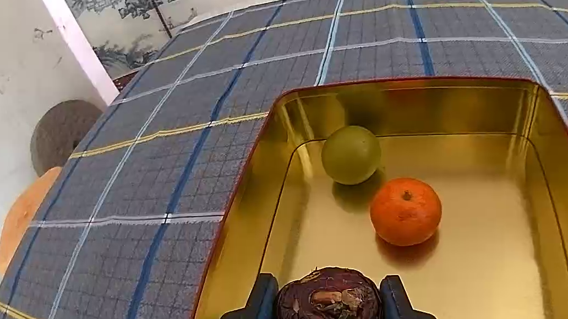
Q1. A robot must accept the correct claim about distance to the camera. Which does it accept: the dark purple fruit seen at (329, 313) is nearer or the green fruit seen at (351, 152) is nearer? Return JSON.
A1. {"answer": "the dark purple fruit is nearer"}

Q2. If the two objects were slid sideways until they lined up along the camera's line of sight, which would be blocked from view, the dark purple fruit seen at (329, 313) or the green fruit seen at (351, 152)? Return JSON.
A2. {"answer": "the green fruit"}

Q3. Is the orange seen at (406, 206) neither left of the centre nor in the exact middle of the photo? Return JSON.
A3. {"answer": "yes"}

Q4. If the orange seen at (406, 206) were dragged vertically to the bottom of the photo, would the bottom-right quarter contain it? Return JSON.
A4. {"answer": "yes"}

